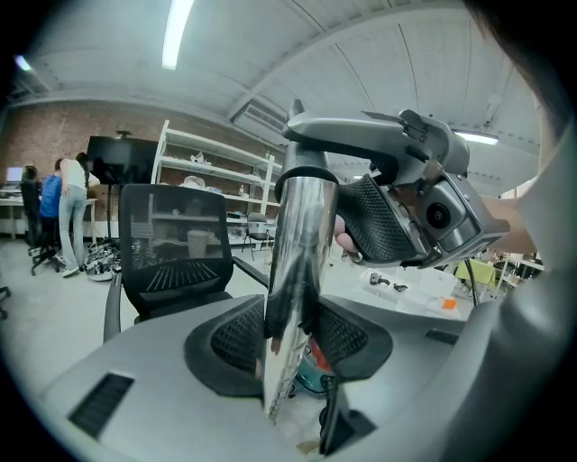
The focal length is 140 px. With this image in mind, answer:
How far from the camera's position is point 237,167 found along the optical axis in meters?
2.955

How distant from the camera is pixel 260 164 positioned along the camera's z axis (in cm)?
304.1

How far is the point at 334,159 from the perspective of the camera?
448.7 centimetres

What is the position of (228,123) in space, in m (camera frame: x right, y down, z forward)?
(-1.301, -2.363, 2.459)

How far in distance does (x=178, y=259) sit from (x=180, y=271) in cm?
5.4

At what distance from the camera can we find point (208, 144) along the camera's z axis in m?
2.001

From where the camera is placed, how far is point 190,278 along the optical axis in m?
0.544

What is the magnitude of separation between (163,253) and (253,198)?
10.106 ft

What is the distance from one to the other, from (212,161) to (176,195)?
8.610 feet

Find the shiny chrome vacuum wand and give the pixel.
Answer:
[297, 262]

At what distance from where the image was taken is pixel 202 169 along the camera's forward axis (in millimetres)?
2107

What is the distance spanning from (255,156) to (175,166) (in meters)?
1.574

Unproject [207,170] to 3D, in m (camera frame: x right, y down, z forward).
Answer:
(-1.435, -1.076, 2.168)

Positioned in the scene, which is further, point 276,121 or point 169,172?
point 276,121

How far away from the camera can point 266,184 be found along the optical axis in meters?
2.850

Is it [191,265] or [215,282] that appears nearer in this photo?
[191,265]

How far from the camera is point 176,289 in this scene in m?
0.488

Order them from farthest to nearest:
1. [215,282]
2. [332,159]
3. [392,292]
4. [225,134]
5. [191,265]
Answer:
[332,159] > [225,134] > [392,292] > [215,282] > [191,265]
